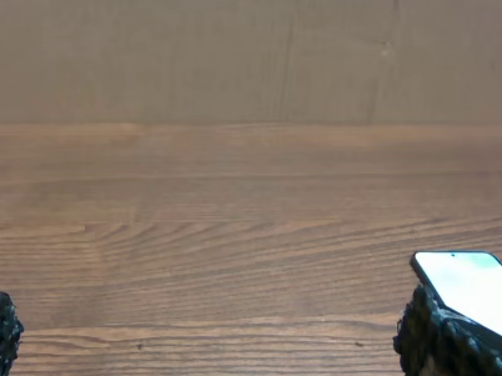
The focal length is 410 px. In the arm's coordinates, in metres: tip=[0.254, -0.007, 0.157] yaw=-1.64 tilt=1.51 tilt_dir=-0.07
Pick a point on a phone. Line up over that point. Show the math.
Phone: pixel (477, 289)
Spot straight below the gripper: below the image
Gap right in the image ≈ 0.225 m
Gap up in the image ≈ 0.173 m
Image right, in the arm's axes = (cos(yaw), sin(yaw)) = (cos(-1.64), sin(-1.64)) = (-0.069, -0.998)
Image up, in the arm's axes = (-sin(yaw), cos(yaw)) = (0.998, -0.069)
Move = gap right * image right + gap up * image up = 0.225 * (-0.069, -0.998) + 0.173 * (0.998, -0.069) = (0.157, -0.236) m
New position = tip + move = (0.254, -0.007) + (0.157, -0.236) = (0.411, -0.243) m
Distance to move = sqrt(0.157^2 + (-0.236)^2) = 0.283 m
Lined up before moving (within 0.02 m)? 0.283 >= 0.02, so no
